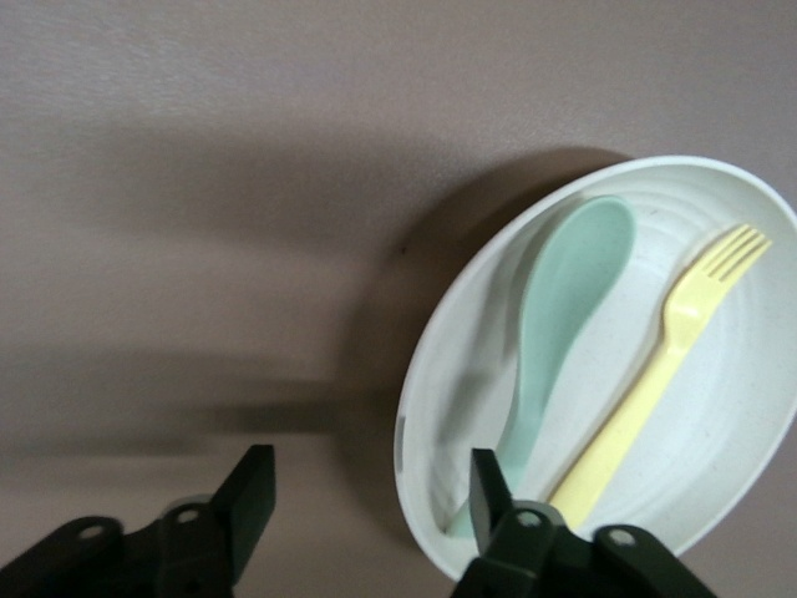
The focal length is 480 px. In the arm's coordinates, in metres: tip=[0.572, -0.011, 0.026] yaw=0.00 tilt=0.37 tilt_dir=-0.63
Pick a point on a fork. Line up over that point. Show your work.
Fork: pixel (693, 299)
Going straight down, the gripper lands at: (354, 441)
Gap right in the image ≈ 0.152 m
Gap up in the image ≈ 0.045 m
Image right, in the arm's axes = (cos(yaw), sin(yaw)) = (cos(0.00), sin(0.00)) = (1.000, 0.000)
Image up, in the arm's axes = (-sin(yaw), cos(yaw)) = (0.000, 1.000)
Move = gap right * image right + gap up * image up = 0.152 * (1.000, 0.000) + 0.045 * (0.000, 1.000) = (0.152, 0.045) m
Target = tip + move = (0.572, -0.011) + (0.152, 0.045) = (0.724, 0.034) m
Length of the move = sqrt(0.152^2 + 0.045^2) = 0.159 m
Lined up already (within 0.02 m)? 0.159 >= 0.02, so no
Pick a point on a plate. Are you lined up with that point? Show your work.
Plate: pixel (717, 424)
Going straight down, the gripper lands at: (354, 441)
Gap right in the image ≈ 0.185 m
Gap up in the image ≈ -0.025 m, ignoring height (the point only appears above the landing spot because of the viewpoint)
Image right, in the arm's axes = (cos(yaw), sin(yaw)) = (cos(0.00), sin(0.00)) = (1.000, 0.000)
Image up, in the arm's axes = (-sin(yaw), cos(yaw)) = (0.000, 1.000)
Move = gap right * image right + gap up * image up = 0.185 * (1.000, 0.000) + (-0.025) * (0.000, 1.000) = (0.185, -0.025) m
Target = tip + move = (0.572, -0.011) + (0.185, -0.025) = (0.757, -0.036) m
Length of the move = sqrt(0.185^2 + (-0.025)^2) = 0.187 m
Lined up (within 0.02 m)? 0.187 >= 0.02, so no
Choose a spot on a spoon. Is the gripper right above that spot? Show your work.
Spoon: pixel (585, 254)
Going straight down, the gripper lands at: (354, 441)
Gap right in the image ≈ 0.087 m
Gap up in the image ≈ 0.072 m
Image right, in the arm's axes = (cos(yaw), sin(yaw)) = (cos(0.00), sin(0.00)) = (1.000, 0.000)
Image up, in the arm's axes = (-sin(yaw), cos(yaw)) = (0.000, 1.000)
Move = gap right * image right + gap up * image up = 0.087 * (1.000, 0.000) + 0.072 * (0.000, 1.000) = (0.087, 0.072) m
Target = tip + move = (0.572, -0.011) + (0.087, 0.072) = (0.659, 0.061) m
Length of the move = sqrt(0.087^2 + 0.072^2) = 0.113 m
Lined up (within 0.02 m)? 0.113 >= 0.02, so no
